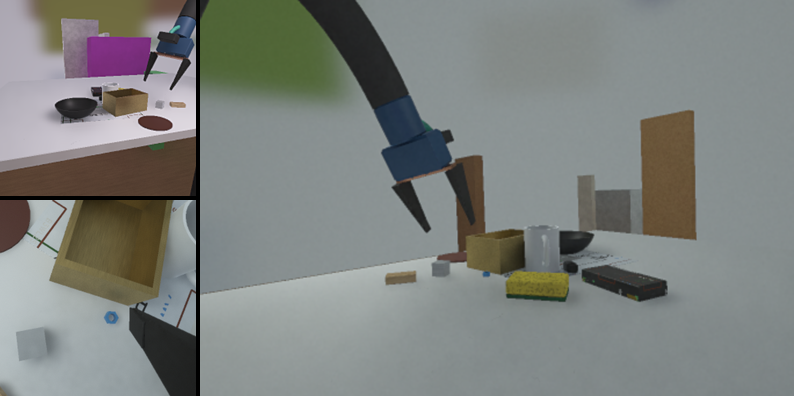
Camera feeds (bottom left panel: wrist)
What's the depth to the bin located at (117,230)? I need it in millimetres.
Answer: 267 millimetres
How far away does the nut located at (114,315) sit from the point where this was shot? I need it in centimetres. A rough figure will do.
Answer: 25 centimetres
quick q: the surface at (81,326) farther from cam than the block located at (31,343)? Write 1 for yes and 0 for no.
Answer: 1
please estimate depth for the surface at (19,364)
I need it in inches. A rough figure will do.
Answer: 9 inches
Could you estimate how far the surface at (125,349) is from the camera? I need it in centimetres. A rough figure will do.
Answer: 25 centimetres
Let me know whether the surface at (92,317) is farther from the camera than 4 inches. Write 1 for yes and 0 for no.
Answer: 1
